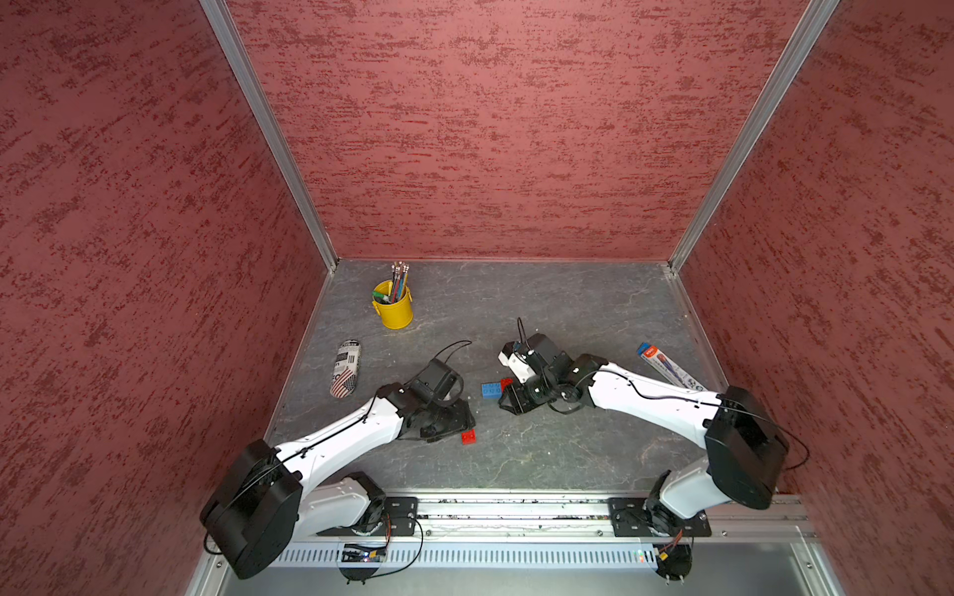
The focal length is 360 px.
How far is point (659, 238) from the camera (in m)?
1.197
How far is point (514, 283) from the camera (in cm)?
118.1
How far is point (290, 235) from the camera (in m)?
1.014
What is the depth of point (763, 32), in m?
0.756
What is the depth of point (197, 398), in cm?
69.3
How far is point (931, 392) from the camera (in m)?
0.549
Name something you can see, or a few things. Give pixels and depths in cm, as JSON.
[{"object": "yellow pencil cup", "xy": [398, 314], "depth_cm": 103.6}, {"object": "coloured pencils in cup", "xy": [400, 270], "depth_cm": 97.0}, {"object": "perforated cable duct", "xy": [416, 557], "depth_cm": 70.0}]
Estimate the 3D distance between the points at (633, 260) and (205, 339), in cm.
121.7
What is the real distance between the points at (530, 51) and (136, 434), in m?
1.011
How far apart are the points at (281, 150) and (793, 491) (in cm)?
146.5
